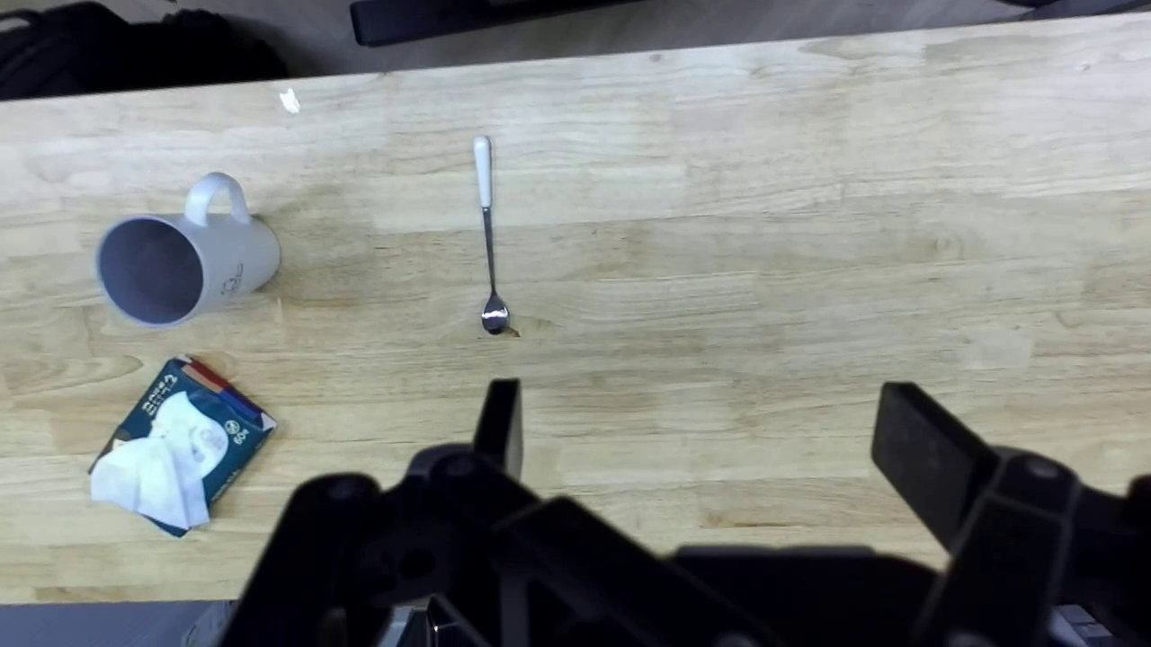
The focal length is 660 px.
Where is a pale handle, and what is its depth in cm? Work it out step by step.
Pixel: (481, 146)
Edge pixels: (481, 136), (483, 207)
Span in the image = √((483 − 481)² + (207 − 136)²) = 71 px
Physical span ≈ 6.0 cm
Depth = focal length × physical span ÷ span in the image = 660 × 6.0 ÷ 71 = 55.8 cm
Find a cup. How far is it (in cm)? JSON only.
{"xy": [182, 261], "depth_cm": 56.7}
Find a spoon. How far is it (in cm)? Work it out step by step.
Pixel: (493, 317)
Edge pixels: (486, 137), (496, 334)
Span in the image = √((496 − 486)² + (334 − 137)²) = 197 px
Physical span ≈ 17.6 cm
Depth = focal length × physical span ÷ span in the image = 660 × 17.6 ÷ 197 = 59.0 cm
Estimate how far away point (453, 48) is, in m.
1.21
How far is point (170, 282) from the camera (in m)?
0.55
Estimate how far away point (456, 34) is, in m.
1.21
